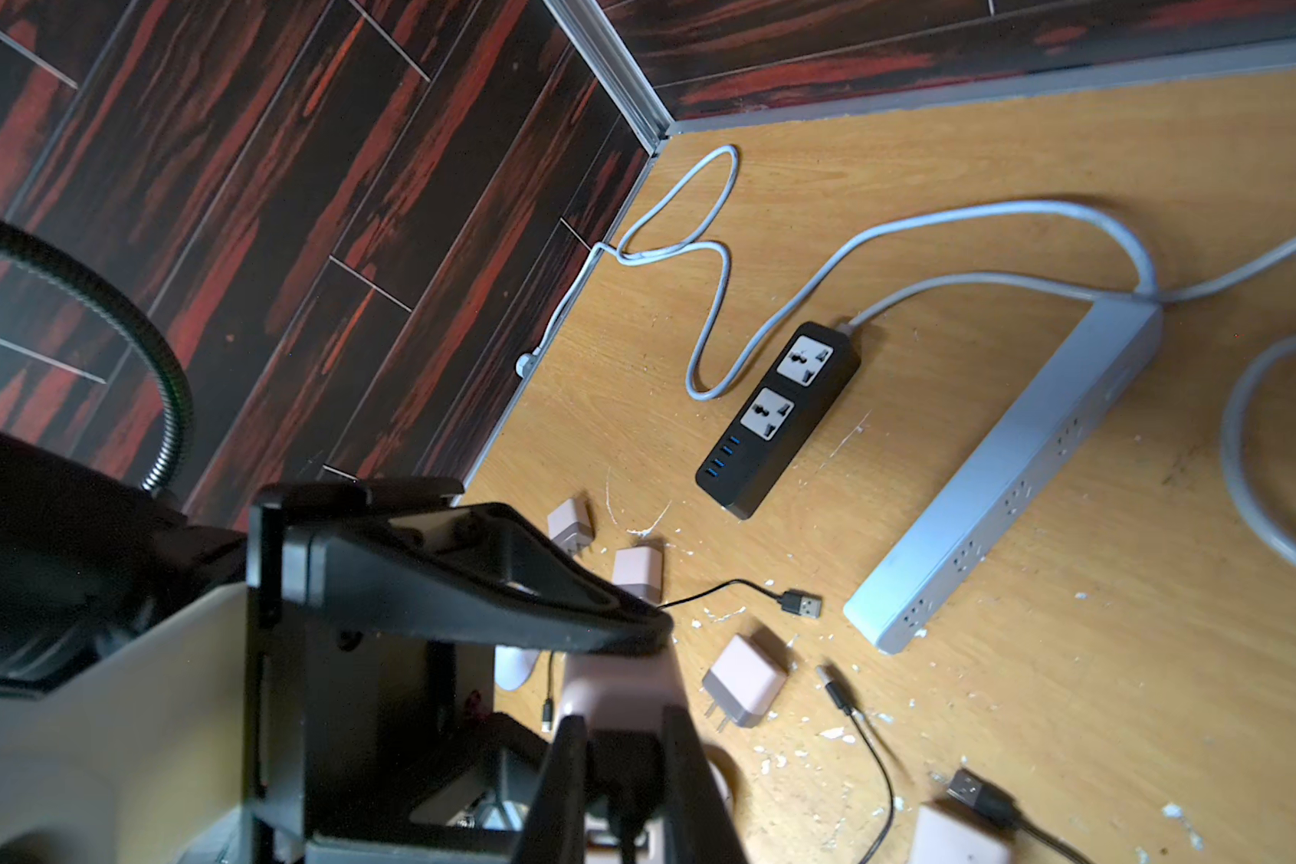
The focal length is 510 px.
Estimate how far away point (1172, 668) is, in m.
0.250
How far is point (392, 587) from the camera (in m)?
0.117
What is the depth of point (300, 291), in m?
0.610
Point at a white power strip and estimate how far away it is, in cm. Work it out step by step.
Location: (1112, 343)
Edges: (980, 444), (1039, 493)
Apparent span = sqrt((1039 - 980)^2 + (493 - 444)^2) = 77 px
True span: about 4.4 cm
Depth = focal length * true span / apparent span = 510 * 4.4 / 77 = 29.1 cm
